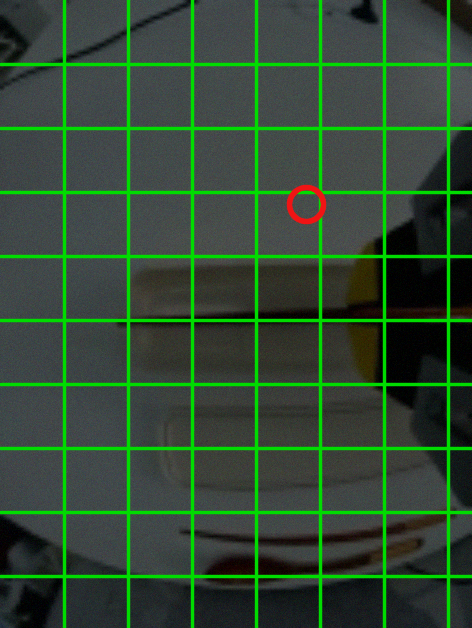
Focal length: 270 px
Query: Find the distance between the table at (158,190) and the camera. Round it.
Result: 0.16 metres
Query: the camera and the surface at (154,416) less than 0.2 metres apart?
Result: Yes
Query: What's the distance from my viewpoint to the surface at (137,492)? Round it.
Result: 0.16 metres
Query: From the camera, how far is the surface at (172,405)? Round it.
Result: 0.15 metres
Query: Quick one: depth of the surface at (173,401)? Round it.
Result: 0.15 metres
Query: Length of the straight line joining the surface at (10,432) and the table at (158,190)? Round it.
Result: 0.24 metres
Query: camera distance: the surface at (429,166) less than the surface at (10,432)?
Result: Yes
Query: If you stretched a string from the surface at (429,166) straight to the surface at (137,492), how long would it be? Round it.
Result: 0.32 metres
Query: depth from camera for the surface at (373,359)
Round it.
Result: 0.09 metres
